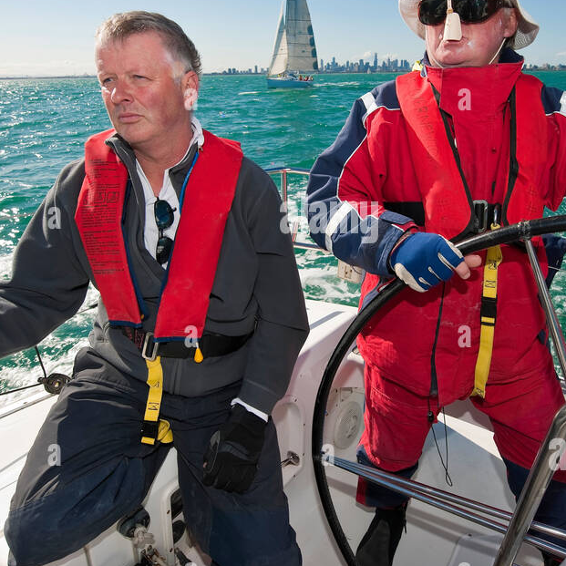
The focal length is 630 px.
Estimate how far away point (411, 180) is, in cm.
149.0
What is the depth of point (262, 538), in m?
1.33
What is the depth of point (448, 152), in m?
1.41
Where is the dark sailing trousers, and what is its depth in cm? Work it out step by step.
Pixel: (123, 472)
Endpoints: (37, 439), (298, 548)
Apparent span = √((298 - 37)² + (548 - 439)²) = 283 px
Physical span ≈ 60.7 cm
Distance from the camera = focal length × physical span / apparent span = 630 × 60.7 / 283 = 135.1 cm
